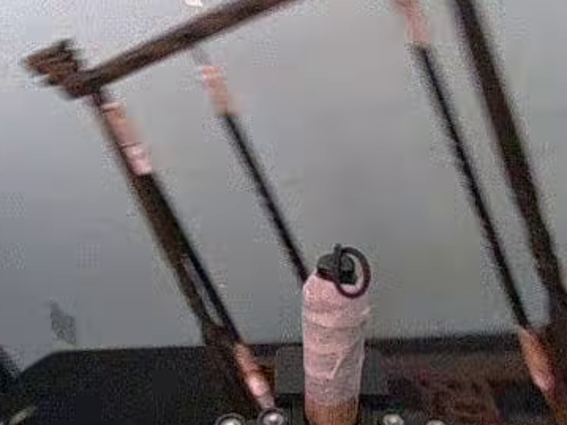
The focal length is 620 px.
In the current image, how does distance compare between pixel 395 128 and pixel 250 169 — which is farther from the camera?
pixel 395 128

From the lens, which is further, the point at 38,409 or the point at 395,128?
the point at 38,409

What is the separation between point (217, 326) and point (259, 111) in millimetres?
194

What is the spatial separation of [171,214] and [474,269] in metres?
0.27

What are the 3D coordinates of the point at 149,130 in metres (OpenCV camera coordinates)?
(-0.135, -0.083, 0.626)

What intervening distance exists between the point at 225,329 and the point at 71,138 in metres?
0.36

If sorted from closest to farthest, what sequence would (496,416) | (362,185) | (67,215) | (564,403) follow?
(564,403), (496,416), (362,185), (67,215)

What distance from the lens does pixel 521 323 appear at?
31.6 cm

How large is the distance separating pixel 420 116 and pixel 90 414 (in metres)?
0.52

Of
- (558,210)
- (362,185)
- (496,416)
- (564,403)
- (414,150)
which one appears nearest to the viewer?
(564,403)

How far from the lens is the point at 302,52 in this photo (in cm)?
49.6

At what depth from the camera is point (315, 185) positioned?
0.56m

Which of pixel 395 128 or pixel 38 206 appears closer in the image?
pixel 395 128

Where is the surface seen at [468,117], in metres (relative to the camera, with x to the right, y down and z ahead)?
(0.138, -0.071, 0.457)

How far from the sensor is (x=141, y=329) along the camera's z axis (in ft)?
2.69

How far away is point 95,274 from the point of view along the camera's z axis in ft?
2.63

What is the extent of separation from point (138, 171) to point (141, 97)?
229 mm

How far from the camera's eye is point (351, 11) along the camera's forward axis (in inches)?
18.01

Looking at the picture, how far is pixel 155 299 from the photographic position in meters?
0.77

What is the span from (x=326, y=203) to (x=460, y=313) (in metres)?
0.15

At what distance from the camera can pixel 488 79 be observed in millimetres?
269

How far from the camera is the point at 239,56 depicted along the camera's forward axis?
52.7 centimetres

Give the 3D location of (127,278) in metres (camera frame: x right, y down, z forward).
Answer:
(-0.191, 0.080, 0.776)
